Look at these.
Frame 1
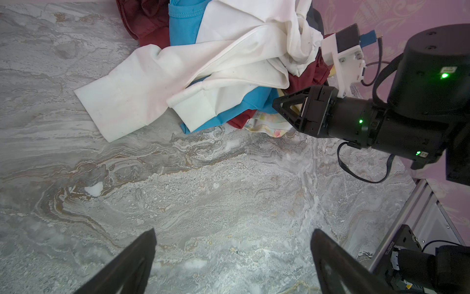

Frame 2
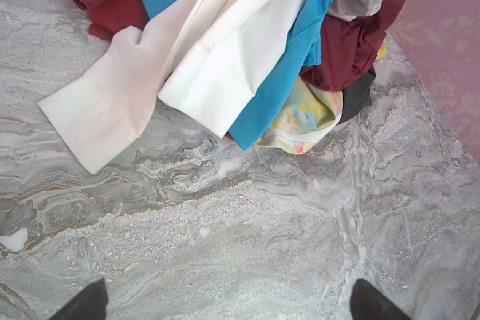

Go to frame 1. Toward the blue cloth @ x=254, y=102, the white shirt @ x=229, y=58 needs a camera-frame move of 4.4 cm to the right, 5.6 cm down and 3.7 cm forward.
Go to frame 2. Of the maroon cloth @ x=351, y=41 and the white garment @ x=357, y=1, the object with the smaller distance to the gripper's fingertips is the white garment.
